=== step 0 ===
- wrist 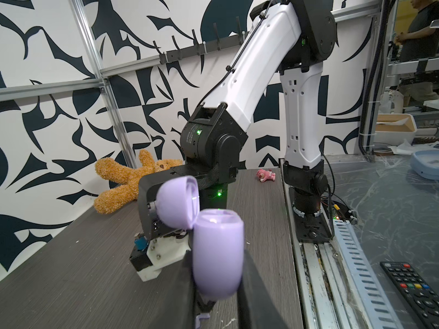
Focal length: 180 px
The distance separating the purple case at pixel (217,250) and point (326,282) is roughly 39 cm.
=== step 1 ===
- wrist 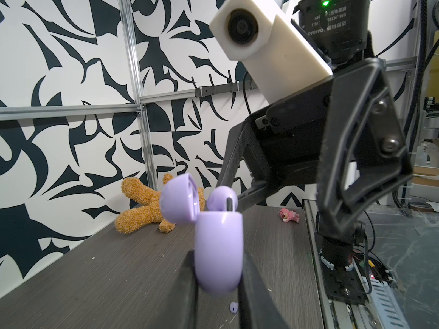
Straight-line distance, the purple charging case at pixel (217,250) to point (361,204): 7 cm.
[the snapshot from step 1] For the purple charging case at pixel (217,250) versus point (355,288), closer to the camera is the purple charging case at pixel (217,250).
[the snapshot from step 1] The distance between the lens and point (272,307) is 7 cm.
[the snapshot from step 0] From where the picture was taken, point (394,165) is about 60 cm away.
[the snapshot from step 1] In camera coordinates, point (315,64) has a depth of 12 cm.
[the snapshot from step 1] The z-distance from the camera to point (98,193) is 72 cm.
